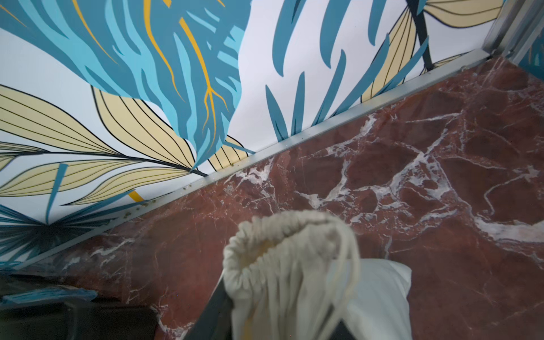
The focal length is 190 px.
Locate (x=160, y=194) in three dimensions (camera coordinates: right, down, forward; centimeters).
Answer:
(-23.3, 5.6, 41.6)

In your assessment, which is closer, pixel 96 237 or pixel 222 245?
pixel 222 245

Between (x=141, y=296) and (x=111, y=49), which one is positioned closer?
(x=111, y=49)

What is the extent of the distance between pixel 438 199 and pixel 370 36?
0.210 metres

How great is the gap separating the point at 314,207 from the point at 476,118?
0.754ft

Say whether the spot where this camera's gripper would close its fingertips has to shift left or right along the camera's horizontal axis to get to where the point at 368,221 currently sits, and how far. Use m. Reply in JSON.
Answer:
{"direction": "right", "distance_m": 0.125}

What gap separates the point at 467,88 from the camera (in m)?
0.263

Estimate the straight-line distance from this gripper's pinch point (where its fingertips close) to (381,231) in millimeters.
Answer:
188

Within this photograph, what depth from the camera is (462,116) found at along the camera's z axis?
9.80 inches

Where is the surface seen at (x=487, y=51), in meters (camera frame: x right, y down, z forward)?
(0.339, -0.166, 0.294)

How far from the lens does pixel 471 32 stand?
28.2cm

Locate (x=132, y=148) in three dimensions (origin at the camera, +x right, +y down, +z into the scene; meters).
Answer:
(-0.219, -0.029, 0.310)

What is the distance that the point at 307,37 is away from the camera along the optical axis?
24.2 centimetres

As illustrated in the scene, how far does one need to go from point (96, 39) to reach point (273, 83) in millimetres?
204

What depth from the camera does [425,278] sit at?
19.3 centimetres

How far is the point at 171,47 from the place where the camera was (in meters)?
0.219

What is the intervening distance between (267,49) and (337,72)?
0.114 meters

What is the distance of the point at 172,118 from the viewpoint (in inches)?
11.22

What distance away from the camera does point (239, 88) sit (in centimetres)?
27.3

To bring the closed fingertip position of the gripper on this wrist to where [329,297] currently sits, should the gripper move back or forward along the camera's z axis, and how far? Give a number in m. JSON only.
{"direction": "back", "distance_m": 0.023}

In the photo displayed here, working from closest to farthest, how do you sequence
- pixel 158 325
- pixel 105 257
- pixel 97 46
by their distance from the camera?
pixel 97 46 < pixel 158 325 < pixel 105 257

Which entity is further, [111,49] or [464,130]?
[464,130]

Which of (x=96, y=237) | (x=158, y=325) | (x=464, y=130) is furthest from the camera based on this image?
(x=96, y=237)

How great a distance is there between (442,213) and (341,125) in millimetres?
169

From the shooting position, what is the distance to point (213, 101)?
0.916 ft

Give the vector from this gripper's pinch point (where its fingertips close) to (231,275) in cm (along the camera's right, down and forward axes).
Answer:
(-1.7, -0.5, -1.0)

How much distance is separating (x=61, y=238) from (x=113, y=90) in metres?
0.456
